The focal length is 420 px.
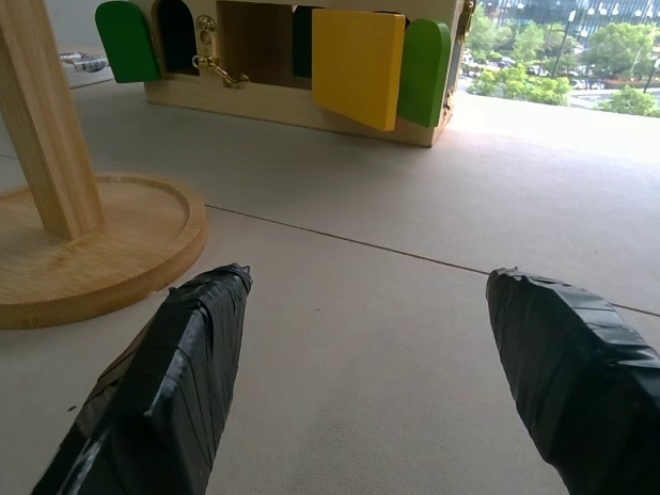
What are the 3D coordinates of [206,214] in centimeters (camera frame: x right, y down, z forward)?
(-6.5, -1.7, 22.2)

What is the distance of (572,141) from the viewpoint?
1.306ft

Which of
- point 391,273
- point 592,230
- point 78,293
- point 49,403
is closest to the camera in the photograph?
point 49,403

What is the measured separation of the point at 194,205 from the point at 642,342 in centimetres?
20.5

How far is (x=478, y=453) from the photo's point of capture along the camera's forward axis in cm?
12.3

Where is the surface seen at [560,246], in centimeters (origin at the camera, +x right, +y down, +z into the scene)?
(12.3, 0.0, 22.9)

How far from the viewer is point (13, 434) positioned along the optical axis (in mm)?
122

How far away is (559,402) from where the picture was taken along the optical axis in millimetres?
71

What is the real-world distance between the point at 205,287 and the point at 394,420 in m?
0.082

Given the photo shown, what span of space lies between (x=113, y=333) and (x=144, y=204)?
0.297ft

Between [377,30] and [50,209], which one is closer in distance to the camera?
[50,209]

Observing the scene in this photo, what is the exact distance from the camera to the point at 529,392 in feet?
0.267

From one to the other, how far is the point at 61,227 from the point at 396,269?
157mm

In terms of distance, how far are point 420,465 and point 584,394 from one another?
0.069 meters

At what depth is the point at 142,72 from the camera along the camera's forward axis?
397 mm

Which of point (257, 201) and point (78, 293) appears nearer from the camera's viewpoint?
point (78, 293)

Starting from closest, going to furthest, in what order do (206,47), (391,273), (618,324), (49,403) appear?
(618,324)
(49,403)
(391,273)
(206,47)

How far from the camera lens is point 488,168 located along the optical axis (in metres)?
0.325

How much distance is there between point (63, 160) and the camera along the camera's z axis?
0.180 metres

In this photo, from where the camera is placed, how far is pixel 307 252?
21.1 centimetres

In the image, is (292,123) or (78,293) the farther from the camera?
(292,123)

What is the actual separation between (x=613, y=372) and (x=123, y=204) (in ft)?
0.750

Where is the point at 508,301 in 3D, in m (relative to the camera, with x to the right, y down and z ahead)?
(0.038, 0.012, 0.092)
